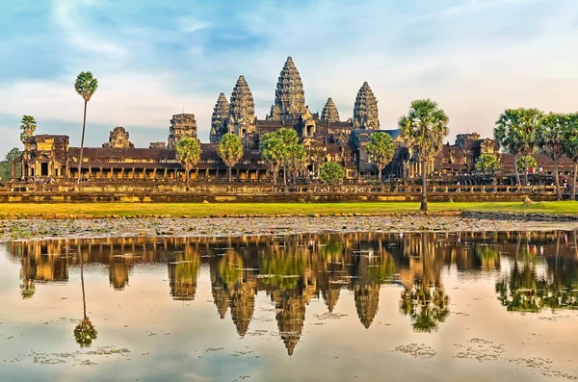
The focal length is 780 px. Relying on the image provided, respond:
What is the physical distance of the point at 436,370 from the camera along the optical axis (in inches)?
452

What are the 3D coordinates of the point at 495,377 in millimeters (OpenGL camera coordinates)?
(2940, -2659, -11078)

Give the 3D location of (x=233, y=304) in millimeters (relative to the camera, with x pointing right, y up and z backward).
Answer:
(-1214, -2491, -17062)

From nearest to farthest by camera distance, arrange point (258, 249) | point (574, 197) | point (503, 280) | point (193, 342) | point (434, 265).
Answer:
point (193, 342) → point (503, 280) → point (434, 265) → point (258, 249) → point (574, 197)

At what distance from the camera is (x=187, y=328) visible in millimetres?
14508

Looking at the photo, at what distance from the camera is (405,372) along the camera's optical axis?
37.4ft

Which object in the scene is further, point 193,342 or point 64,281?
point 64,281

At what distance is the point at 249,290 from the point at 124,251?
35.2ft

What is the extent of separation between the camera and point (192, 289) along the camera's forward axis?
1933 cm

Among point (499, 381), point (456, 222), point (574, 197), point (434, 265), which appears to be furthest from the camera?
point (574, 197)

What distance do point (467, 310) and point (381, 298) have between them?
2227 mm

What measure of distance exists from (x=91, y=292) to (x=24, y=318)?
3.38 metres

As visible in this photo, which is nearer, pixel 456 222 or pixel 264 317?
pixel 264 317

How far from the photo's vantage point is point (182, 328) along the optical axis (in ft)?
47.6

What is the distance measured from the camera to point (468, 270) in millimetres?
22984

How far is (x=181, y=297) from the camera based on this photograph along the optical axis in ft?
59.3

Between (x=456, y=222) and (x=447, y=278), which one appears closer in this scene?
(x=447, y=278)

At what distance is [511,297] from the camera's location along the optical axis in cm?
1777

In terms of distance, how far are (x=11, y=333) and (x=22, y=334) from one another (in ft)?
0.81

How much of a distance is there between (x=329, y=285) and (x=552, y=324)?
6550 millimetres

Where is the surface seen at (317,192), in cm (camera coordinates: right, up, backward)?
(291, -20, -7981)

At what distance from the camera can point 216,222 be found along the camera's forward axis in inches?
1839

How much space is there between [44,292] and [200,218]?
107 feet
